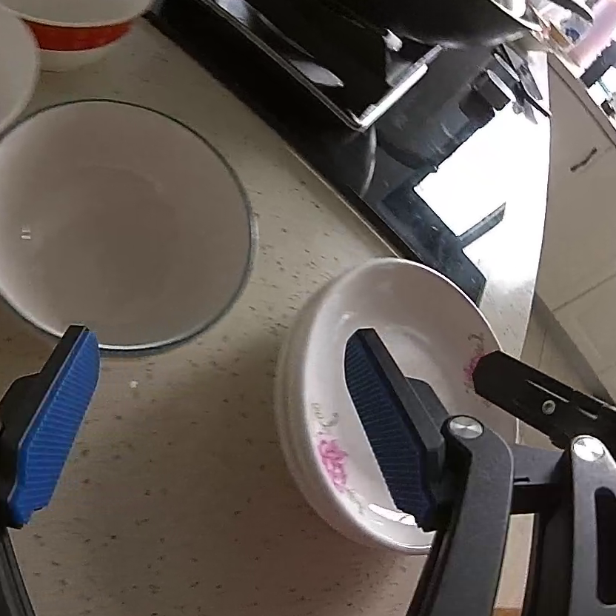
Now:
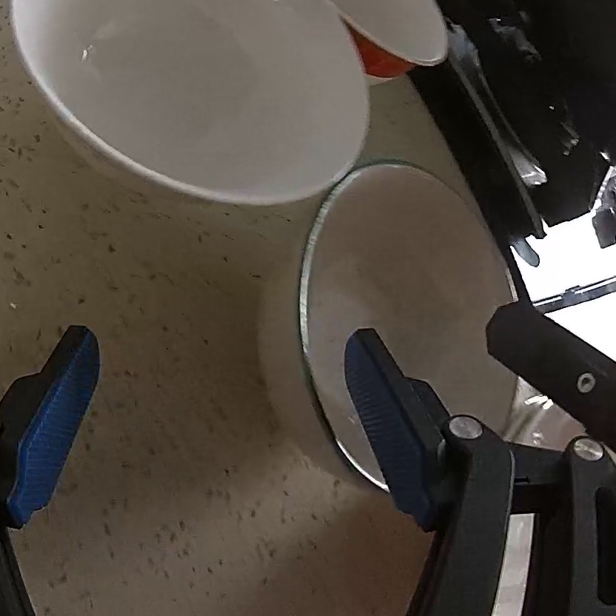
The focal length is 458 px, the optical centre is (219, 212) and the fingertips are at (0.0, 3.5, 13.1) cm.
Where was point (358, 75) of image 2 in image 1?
[31, 50]
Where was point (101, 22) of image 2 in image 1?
out of view
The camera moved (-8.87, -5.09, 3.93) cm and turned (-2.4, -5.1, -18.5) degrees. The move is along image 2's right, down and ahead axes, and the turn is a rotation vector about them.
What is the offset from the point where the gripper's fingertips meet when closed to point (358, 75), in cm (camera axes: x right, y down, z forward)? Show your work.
In image 1: (31, 50)
Lens distortion: too large to triangulate
Estimated depth: about 14.4 cm
Right of the camera: about 4.7 cm
Down from the camera: about -4.6 cm
Offset = (right, down, depth) - fingertips = (4.7, -4.6, 14.4) - (0.0, 3.5, 13.1) = (4.7, -8.1, 1.3) cm
If I closed now, would that point be between the fingertips? no
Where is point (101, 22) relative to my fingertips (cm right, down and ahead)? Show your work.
In image 1: out of view, so can't triangulate
Estimated depth: about 14.4 cm
Right of the camera: about -4.1 cm
Down from the camera: about -6.5 cm
Offset = (right, down, depth) - fingertips = (-4.1, -6.5, 14.4) - (0.0, 3.5, 13.1) = (-4.1, -10.0, 1.3) cm
If I closed now, would that point be between the fingertips? no
